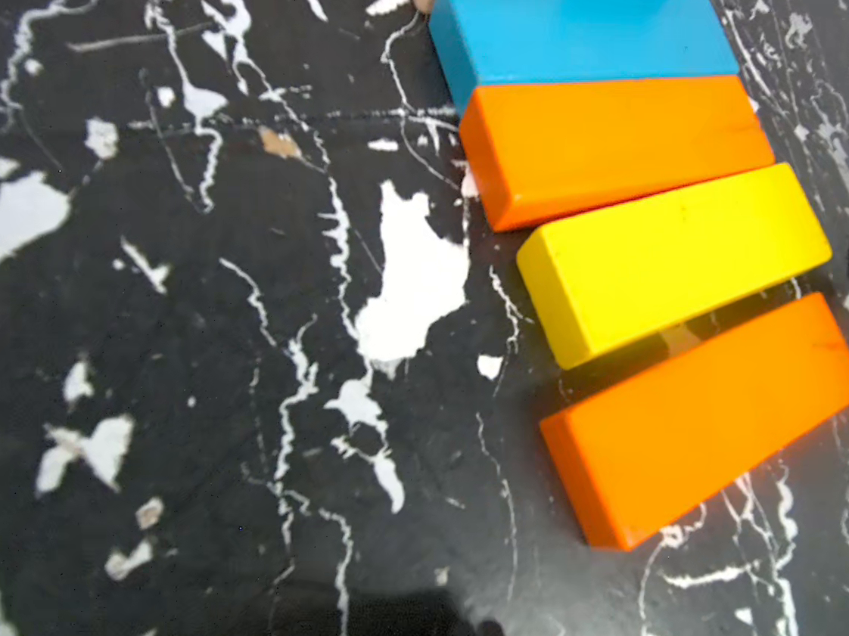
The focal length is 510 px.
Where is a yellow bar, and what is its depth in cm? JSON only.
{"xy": [632, 268], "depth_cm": 11.9}
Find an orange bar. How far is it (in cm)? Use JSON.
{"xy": [663, 438], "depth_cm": 11.0}
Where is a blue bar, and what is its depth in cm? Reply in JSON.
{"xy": [517, 31], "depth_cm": 12.6}
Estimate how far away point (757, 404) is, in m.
0.121
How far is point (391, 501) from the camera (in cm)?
10.2
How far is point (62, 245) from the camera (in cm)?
9.4
